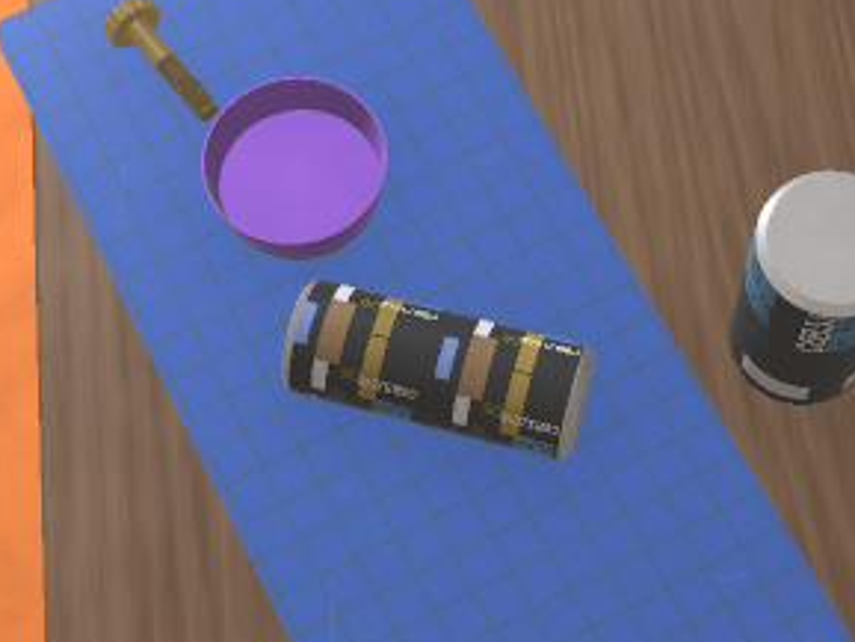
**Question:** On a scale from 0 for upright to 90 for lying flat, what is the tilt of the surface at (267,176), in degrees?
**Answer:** 90 deg

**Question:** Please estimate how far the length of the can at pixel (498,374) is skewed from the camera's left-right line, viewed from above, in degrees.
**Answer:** 16 deg

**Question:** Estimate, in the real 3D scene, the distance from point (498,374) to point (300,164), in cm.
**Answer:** 16.5 cm

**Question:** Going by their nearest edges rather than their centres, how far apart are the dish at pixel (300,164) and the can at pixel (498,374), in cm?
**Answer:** 2.0 cm

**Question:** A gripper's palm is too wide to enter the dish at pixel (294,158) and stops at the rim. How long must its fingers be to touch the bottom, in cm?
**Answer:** 2.5 cm

